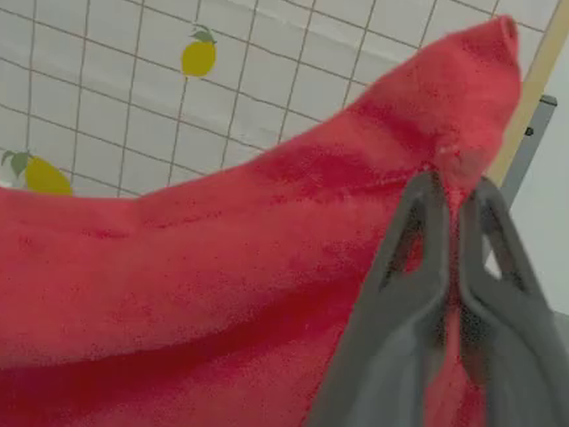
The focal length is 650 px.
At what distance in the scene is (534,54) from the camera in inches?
20.52

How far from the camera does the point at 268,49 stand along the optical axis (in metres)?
0.593

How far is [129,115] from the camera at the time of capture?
67.0 centimetres

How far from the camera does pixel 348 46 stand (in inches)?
22.43

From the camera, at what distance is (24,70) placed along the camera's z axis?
676 millimetres

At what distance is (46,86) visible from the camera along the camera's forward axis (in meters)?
0.679

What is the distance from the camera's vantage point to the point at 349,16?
0.555 m

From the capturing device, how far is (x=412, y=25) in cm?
54.2

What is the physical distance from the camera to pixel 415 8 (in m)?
0.534
